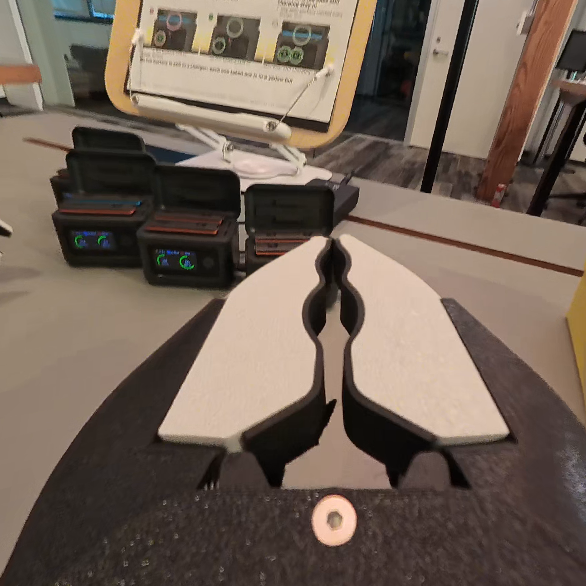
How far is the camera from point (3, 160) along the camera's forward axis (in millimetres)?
566

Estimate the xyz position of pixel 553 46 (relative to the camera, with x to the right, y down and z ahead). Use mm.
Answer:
(1514, -1432, 1839)

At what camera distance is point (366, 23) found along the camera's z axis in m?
0.369

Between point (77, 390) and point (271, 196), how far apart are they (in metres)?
0.191

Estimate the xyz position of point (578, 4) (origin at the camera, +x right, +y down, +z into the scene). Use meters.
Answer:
(2.576, -2.606, 2.800)

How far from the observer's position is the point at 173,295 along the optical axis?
323 millimetres

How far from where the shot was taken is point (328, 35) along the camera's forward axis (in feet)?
1.263

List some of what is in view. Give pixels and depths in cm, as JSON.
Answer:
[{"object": "chargers", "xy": [186, 248], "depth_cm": 30.7}, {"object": "wooden stand", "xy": [119, 52], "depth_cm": 48.5}]

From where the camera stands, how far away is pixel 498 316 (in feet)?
1.028

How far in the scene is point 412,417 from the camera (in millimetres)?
67

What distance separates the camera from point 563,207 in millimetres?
2450

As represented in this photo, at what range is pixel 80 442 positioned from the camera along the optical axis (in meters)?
0.070

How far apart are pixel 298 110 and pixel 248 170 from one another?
0.179m

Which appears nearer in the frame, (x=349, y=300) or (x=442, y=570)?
(x=442, y=570)

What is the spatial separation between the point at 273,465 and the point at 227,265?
25.5 cm

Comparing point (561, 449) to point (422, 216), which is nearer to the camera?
point (561, 449)

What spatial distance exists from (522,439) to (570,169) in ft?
14.858

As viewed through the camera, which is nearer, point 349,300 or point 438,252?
point 349,300
